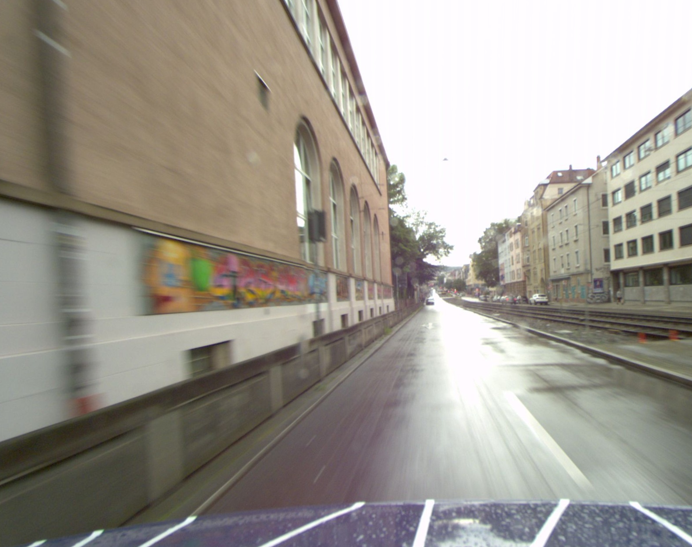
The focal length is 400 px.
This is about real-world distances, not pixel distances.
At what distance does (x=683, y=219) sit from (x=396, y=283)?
28.4 metres

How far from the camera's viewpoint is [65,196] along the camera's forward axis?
5.56 meters

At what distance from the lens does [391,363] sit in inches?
393

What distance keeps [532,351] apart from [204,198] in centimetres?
777

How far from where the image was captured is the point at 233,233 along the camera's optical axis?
932 centimetres

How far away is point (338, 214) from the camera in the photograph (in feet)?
67.9

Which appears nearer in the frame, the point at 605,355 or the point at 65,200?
the point at 65,200

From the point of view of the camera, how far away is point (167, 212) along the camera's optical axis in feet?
23.9

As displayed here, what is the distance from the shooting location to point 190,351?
7261 mm

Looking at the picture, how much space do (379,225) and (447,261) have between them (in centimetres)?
4445

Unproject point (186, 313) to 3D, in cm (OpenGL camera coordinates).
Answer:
(-251, -70, -729)

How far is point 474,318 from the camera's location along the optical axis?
73.2 feet

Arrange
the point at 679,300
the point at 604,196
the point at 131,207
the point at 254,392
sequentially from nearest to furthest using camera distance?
the point at 254,392 < the point at 131,207 < the point at 679,300 < the point at 604,196

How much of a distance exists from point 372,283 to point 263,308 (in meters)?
17.8

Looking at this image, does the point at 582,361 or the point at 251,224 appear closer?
the point at 582,361

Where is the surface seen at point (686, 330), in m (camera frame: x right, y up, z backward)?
(11.19, -1.83, -10.94)

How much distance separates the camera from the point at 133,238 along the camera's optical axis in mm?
6276

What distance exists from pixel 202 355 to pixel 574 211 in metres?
52.2

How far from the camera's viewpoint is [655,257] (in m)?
31.8

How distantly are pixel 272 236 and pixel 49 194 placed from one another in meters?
6.40

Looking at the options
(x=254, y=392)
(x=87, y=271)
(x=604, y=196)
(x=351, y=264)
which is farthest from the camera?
(x=604, y=196)

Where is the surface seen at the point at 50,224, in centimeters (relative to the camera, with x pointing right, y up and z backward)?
(-305, 49, -514)

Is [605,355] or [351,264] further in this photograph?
[351,264]
